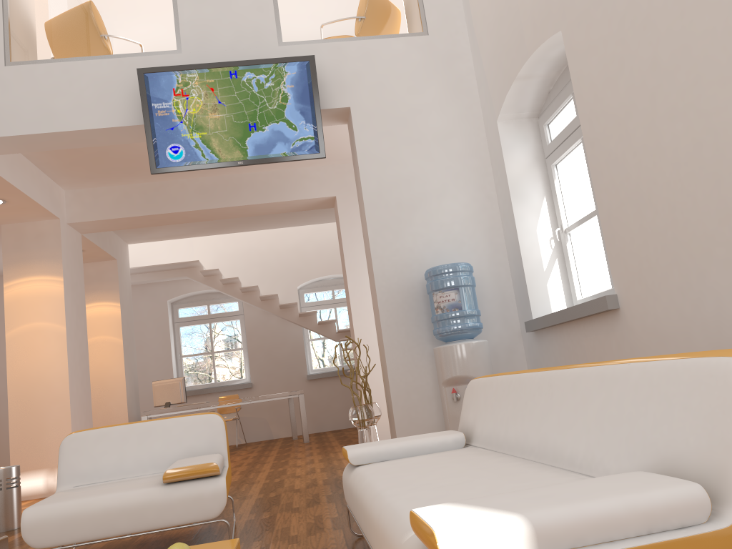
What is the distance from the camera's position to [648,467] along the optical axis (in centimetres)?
146

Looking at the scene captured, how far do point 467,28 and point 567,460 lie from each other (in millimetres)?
4569

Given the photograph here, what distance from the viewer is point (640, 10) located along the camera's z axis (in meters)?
3.00

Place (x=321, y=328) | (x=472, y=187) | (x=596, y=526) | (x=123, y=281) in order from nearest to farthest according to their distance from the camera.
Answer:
(x=596, y=526), (x=472, y=187), (x=123, y=281), (x=321, y=328)

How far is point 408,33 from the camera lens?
551cm

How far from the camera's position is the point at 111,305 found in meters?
9.20

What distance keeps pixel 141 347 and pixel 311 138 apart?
7.21 m

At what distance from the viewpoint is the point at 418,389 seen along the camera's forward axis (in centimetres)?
494

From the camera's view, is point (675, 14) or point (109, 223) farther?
point (109, 223)

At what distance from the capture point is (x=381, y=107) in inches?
211

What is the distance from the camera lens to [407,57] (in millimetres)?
5459

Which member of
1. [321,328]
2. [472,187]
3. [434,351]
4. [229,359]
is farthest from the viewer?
[229,359]

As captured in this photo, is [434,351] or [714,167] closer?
[714,167]

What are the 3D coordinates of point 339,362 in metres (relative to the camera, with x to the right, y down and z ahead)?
(-0.56, 1.86, 13.36)

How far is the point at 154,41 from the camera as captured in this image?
529cm

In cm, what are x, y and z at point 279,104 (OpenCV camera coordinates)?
(-70, -137, 508)

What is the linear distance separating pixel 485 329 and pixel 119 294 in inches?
243

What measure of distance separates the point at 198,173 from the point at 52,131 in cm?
247

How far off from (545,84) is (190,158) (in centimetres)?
279

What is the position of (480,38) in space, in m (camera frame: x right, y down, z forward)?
(0.95, -1.95, 5.25)

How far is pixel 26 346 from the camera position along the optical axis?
687 centimetres

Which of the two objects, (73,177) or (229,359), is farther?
(229,359)

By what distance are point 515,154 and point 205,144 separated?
2.46 metres
